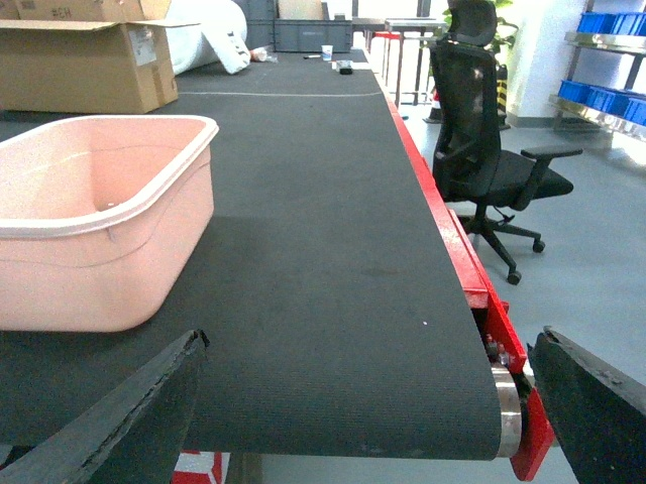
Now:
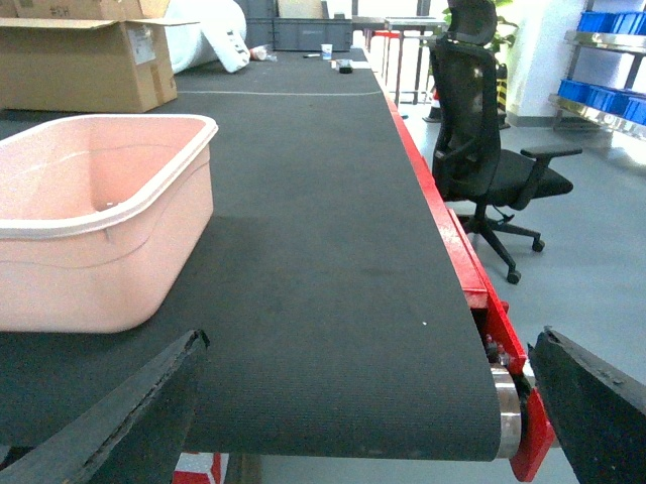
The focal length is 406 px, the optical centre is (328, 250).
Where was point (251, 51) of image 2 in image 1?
[252, 53]
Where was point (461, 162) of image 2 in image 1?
[462, 163]
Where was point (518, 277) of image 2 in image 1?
[518, 278]
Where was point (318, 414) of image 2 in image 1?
[319, 414]
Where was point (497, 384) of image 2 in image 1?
[497, 384]
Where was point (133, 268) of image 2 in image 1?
[135, 268]
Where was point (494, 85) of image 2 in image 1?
[494, 86]
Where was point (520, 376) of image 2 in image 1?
[520, 375]
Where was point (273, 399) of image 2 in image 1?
[274, 399]
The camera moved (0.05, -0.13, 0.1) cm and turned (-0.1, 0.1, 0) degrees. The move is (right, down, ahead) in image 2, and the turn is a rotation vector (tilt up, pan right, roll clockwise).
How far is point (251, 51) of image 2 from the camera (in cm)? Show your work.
Match in image 1: (252, 53)
Lens distortion: small
Without the rotation = (252, 53) rotated by (0.1, -0.1, 0) degrees = (251, 52)
Parallax in y = 52 - 51 = 1 px, too small to triangulate
Estimated depth ≈ 231.2 cm
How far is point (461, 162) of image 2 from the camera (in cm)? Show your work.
Match in image 1: (462, 163)
Lens distortion: small
Without the rotation = (462, 163) rotated by (0.1, -0.1, 0) degrees = (461, 162)
Parallax in x = 461 - 461 = 0 px, too small to triangulate
Estimated depth ≈ 172.9 cm
